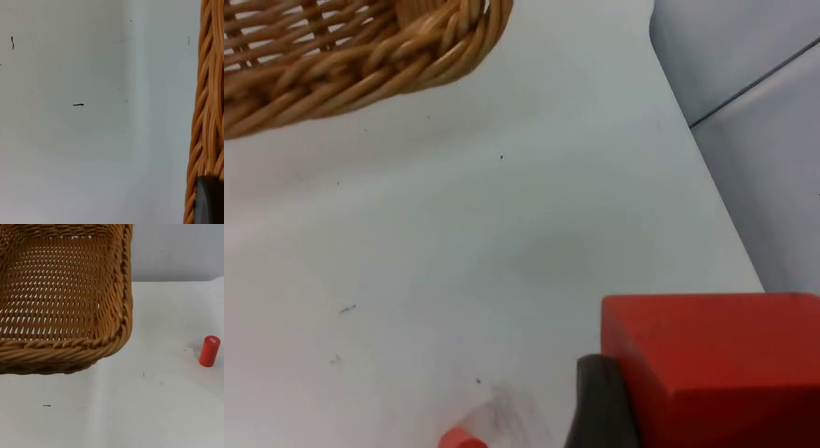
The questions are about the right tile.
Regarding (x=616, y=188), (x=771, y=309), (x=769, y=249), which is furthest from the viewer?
(x=769, y=249)

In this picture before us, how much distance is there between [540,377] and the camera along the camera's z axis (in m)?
0.452

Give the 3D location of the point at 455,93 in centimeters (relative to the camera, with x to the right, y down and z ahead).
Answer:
(-5.5, -12.2, 47.5)

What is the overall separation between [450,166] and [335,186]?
0.296 feet

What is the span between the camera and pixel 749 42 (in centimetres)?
47.3

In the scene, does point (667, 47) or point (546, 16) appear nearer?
point (546, 16)

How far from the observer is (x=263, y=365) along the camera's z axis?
39.5 cm

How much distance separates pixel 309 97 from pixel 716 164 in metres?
0.410

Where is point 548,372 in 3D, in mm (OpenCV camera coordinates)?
(22, 106, 455)

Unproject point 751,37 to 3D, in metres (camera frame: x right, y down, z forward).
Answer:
(0.188, -0.166, 0.468)

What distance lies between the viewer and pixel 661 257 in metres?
0.506

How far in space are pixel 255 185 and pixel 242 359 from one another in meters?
0.123

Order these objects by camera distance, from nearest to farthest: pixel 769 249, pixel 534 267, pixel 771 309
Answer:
pixel 771 309 < pixel 534 267 < pixel 769 249

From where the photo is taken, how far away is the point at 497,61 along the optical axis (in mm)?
493

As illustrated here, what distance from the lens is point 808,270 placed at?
51.3cm

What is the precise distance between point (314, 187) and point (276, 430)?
17.2cm

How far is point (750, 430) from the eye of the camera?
0.086 metres

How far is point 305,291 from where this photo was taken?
412mm

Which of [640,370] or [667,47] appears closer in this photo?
[640,370]

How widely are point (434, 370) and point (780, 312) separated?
344 millimetres

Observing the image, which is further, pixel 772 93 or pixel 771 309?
pixel 772 93

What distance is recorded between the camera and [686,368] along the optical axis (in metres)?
0.091

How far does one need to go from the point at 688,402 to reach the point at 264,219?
1.281 ft
